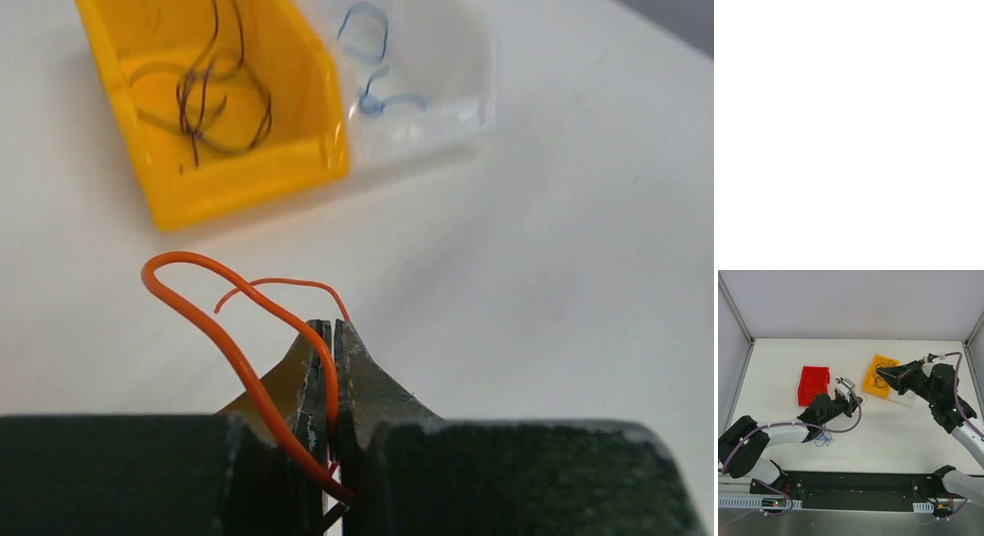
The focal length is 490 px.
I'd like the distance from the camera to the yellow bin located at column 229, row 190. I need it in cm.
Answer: 27.1
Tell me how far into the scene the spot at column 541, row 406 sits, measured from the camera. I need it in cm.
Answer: 28.3
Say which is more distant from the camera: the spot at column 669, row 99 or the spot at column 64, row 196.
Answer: spot at column 669, row 99
